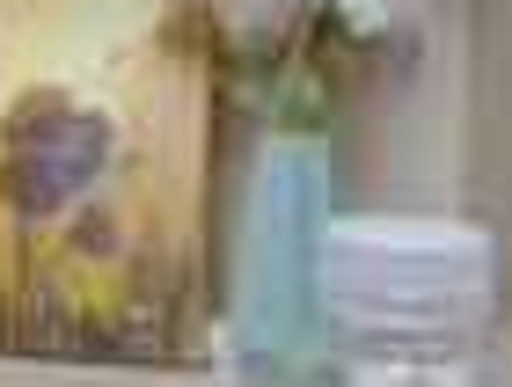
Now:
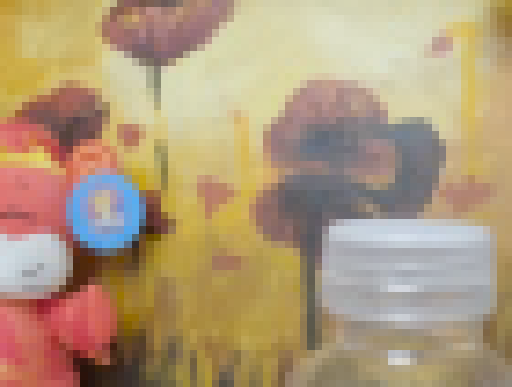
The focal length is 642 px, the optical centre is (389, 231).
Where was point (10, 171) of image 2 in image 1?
out of view
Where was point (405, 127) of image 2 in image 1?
[87, 116]
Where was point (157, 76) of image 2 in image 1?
out of view
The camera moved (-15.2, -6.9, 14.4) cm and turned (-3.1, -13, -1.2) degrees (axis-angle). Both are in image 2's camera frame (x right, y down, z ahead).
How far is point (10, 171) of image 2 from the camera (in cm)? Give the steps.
Same point in image 1: out of view, so can't triangulate
Depth ~ 35.7 cm
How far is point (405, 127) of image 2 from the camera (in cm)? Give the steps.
Same point in image 1: (87, 116)
Lens distortion: too large to triangulate
Depth ~ 41.4 cm
